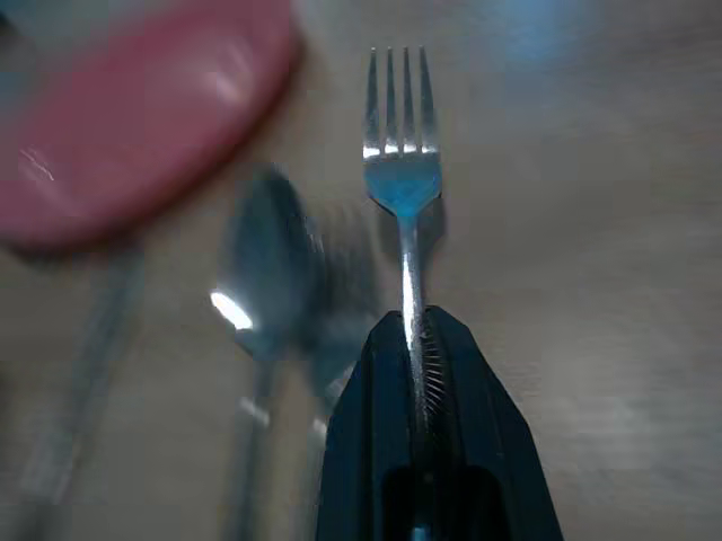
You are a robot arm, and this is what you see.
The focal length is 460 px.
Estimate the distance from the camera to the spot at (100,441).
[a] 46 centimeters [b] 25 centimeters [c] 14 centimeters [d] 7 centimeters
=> [c] 14 centimeters
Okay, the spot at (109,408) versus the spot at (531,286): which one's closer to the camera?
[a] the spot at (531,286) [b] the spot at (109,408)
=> [a] the spot at (531,286)
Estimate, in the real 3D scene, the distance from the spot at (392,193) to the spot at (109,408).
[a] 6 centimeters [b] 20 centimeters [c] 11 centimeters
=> [c] 11 centimeters
